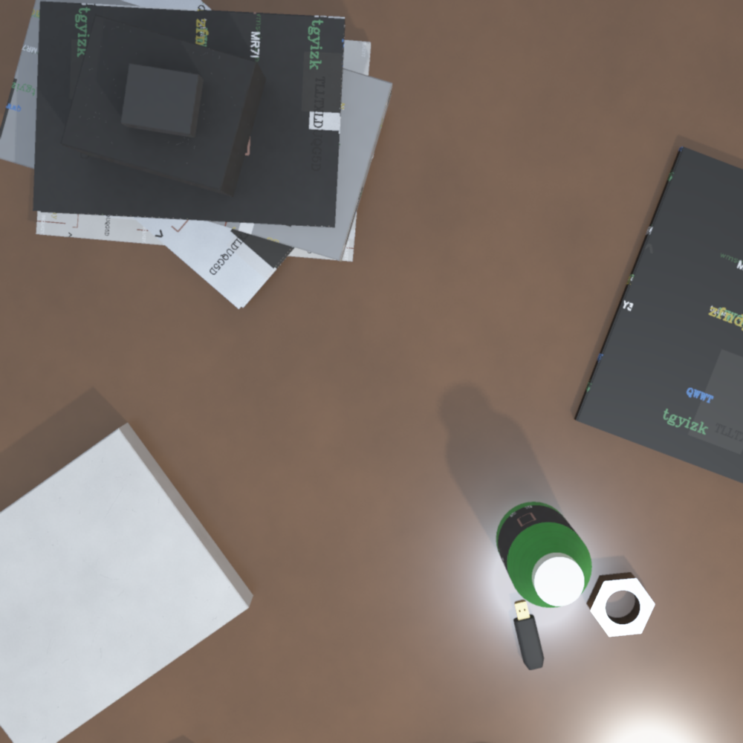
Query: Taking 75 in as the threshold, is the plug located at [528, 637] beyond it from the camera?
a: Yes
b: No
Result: b
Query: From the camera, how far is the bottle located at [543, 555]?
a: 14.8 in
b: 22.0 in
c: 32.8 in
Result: c
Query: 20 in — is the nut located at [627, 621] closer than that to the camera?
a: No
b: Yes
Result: a
